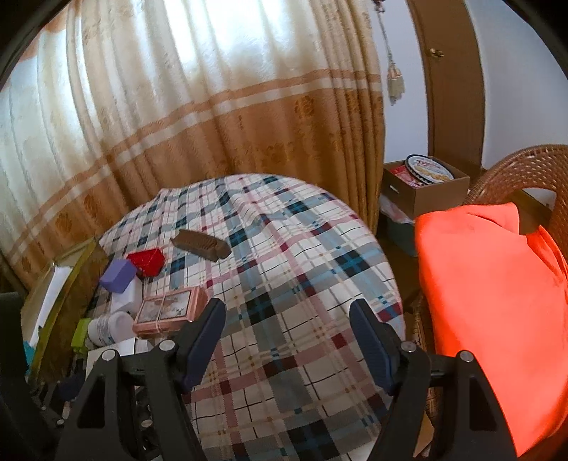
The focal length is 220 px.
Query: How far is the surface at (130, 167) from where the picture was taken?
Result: 19.3 in
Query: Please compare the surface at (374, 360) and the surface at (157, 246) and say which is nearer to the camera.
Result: the surface at (374, 360)
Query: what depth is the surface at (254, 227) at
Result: 9.9 in
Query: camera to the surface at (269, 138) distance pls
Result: 25.5 in
